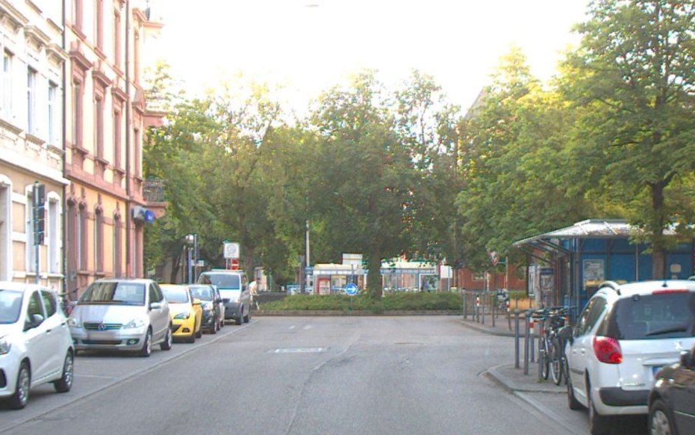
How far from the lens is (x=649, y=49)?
31908mm

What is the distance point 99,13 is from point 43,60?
9076mm

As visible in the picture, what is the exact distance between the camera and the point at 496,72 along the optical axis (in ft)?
216

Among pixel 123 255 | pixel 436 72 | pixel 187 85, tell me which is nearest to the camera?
pixel 123 255

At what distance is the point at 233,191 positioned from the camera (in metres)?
64.8

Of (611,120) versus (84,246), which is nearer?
(611,120)

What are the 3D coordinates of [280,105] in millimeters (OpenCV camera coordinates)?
(-3368, -5352, 61044)

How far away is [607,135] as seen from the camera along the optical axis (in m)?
33.1

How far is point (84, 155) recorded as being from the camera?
39880mm

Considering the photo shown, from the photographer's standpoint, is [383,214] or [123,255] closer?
[123,255]

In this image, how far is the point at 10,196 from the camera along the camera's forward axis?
103 feet

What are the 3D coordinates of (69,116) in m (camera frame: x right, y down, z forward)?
(-8.66, -2.97, 38.13)

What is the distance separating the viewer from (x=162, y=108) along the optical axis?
5553 cm

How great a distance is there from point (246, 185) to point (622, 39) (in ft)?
95.2

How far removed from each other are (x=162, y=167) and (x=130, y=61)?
24.1 ft

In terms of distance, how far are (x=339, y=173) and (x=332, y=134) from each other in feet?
6.91

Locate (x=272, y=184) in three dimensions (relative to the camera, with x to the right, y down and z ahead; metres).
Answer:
(-3.86, -1.60, 62.10)

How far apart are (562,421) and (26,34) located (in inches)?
917

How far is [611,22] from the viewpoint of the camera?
33.9 metres

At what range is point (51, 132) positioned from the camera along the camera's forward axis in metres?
36.6

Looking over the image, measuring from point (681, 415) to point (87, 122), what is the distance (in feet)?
110

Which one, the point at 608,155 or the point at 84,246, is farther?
the point at 84,246

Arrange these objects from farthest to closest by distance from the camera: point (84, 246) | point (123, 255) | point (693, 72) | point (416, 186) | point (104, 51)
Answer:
point (416, 186) > point (123, 255) > point (104, 51) > point (84, 246) > point (693, 72)
